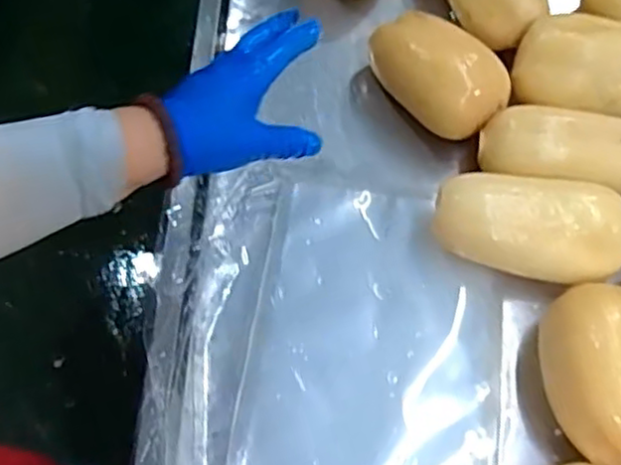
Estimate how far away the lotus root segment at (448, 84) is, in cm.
62.1
